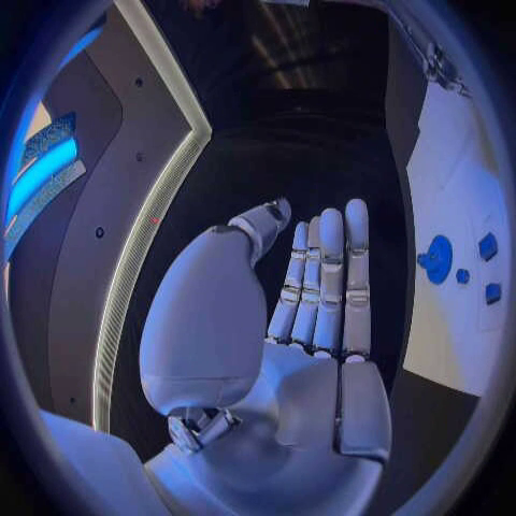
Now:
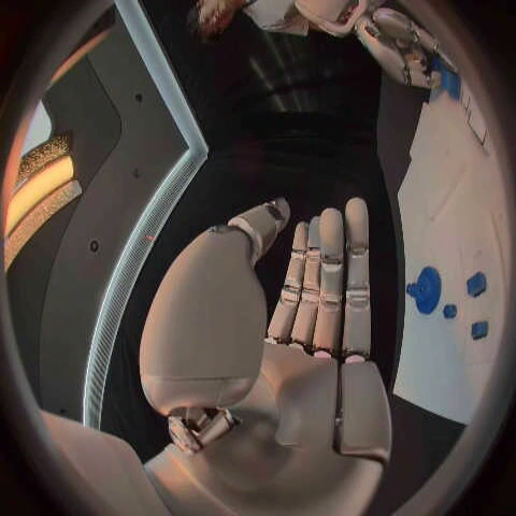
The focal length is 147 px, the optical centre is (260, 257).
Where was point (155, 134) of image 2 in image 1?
[157, 117]
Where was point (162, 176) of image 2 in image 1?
[166, 159]
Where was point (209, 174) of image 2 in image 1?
[213, 154]
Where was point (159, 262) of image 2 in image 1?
[165, 244]
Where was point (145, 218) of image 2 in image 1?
[150, 201]
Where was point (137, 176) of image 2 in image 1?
[139, 160]
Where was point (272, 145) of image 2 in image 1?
[277, 123]
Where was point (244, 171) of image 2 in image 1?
[249, 149]
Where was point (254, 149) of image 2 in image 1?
[258, 128]
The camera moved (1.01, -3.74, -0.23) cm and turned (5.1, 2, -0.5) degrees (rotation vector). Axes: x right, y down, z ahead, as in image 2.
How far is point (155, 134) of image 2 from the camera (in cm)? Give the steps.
Match in image 1: (157, 117)
Lens distortion: too large to triangulate
Depth by eye: about 95.8 cm
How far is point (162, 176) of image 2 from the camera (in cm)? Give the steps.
Match in image 1: (166, 159)
Lens distortion: too large to triangulate
Depth by eye: about 114.6 cm
